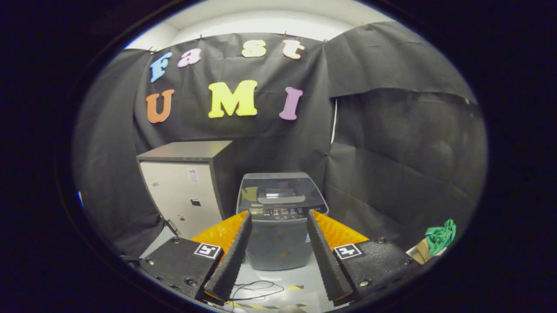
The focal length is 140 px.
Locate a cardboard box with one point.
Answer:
(418,251)

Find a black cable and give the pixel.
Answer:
(254,289)

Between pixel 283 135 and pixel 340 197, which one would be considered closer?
pixel 340 197

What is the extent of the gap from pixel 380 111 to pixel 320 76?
24.49 inches

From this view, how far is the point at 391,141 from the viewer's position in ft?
1.80

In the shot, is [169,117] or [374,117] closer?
[374,117]

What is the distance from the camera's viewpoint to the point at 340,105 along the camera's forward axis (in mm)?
891

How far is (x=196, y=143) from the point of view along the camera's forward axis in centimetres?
61.5

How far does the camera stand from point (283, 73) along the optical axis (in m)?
0.88

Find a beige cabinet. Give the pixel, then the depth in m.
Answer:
(185,191), 0.404 m

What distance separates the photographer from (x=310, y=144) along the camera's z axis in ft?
3.57

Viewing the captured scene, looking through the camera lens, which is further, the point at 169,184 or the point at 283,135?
the point at 283,135

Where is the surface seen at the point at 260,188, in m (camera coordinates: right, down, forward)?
(-0.106, 0.166, 0.668)

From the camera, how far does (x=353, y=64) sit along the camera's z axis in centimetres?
60.3

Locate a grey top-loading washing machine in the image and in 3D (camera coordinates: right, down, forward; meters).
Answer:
[278,217], at (-0.014, 0.257, 0.488)

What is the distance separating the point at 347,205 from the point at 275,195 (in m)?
0.58

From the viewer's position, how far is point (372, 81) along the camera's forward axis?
0.53 m

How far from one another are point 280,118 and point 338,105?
0.45 m

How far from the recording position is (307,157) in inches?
44.42

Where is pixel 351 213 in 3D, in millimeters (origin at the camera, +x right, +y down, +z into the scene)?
(483, 446, 825)

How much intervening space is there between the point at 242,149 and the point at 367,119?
0.89 meters
